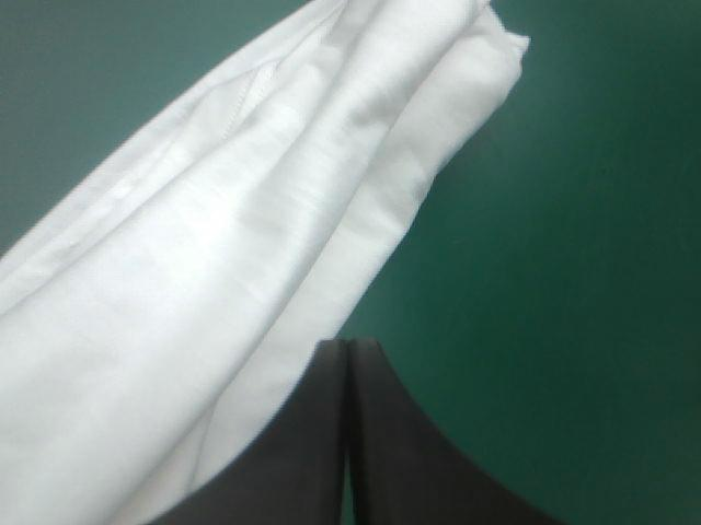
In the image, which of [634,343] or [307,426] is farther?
[634,343]

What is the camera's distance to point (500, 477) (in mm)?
261

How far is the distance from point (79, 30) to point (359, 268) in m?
0.15

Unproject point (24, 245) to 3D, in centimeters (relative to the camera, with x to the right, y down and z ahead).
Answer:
(-11.5, 0.4, 19.6)

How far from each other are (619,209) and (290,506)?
1.039 feet

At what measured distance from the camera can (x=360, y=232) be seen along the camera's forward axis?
242 mm

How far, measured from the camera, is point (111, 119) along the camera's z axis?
0.732ft

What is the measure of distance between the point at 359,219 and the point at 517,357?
11.4 centimetres

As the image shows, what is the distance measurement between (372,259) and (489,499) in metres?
0.18

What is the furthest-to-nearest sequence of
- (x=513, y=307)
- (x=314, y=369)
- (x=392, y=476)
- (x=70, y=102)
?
(x=513, y=307) > (x=70, y=102) > (x=314, y=369) > (x=392, y=476)

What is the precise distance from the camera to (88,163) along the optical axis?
0.703 ft

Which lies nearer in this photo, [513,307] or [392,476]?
[392,476]

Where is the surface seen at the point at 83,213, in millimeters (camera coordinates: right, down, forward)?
(-98, -8, 205)

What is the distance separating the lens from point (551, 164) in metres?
0.31

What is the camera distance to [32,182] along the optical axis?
0.673ft

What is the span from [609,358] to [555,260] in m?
0.06

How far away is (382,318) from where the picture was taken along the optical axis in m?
0.25

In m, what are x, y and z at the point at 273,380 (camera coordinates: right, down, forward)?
(-0.029, 0.058, 0.216)

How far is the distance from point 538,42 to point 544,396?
0.667 ft

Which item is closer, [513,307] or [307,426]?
[307,426]

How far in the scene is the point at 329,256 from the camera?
23.5 centimetres

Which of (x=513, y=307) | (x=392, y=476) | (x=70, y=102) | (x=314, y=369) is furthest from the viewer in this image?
(x=513, y=307)

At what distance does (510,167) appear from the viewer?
30.0 cm
